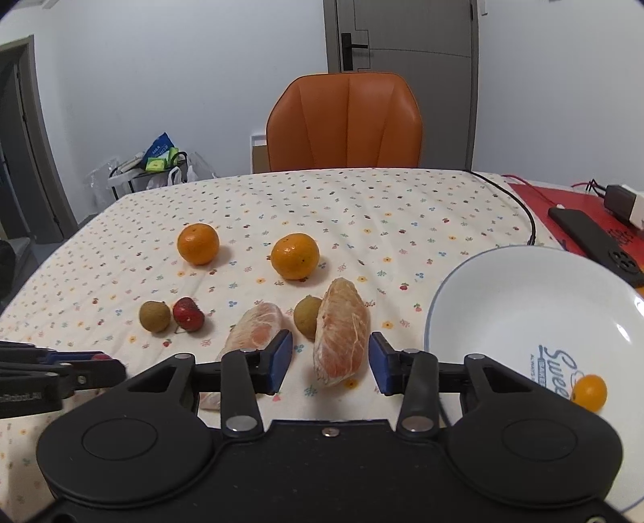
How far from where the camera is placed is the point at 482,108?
142.4 centimetres

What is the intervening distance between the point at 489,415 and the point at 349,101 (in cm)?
97.6

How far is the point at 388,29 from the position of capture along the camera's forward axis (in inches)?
50.94

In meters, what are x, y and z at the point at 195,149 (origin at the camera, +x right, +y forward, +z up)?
(-0.930, 1.810, 0.800)

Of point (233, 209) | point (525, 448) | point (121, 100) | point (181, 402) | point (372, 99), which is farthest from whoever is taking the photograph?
point (121, 100)

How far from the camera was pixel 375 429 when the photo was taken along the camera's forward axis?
0.185 ft

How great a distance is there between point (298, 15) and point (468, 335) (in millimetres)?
1870

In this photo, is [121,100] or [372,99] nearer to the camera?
[372,99]

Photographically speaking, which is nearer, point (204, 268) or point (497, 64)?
point (204, 268)

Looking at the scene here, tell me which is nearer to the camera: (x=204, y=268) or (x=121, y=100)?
(x=204, y=268)

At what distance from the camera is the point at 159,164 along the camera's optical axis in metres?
1.669

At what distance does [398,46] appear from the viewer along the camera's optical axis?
1.352 metres

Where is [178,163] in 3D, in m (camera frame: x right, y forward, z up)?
(-0.996, 1.709, 0.667)

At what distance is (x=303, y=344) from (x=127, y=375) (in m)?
0.137

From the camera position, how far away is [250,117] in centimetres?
168.2

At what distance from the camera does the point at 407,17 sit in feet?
4.023

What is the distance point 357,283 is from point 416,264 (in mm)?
64

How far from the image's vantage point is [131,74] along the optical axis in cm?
144.2

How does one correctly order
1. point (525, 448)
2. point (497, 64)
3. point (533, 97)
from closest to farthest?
point (525, 448) < point (533, 97) < point (497, 64)

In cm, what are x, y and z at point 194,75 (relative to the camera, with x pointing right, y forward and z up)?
(-87.5, 150.0, 121.7)

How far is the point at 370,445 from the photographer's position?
5.1cm

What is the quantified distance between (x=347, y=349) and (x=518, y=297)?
0.451 ft

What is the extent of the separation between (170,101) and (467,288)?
2.152 meters
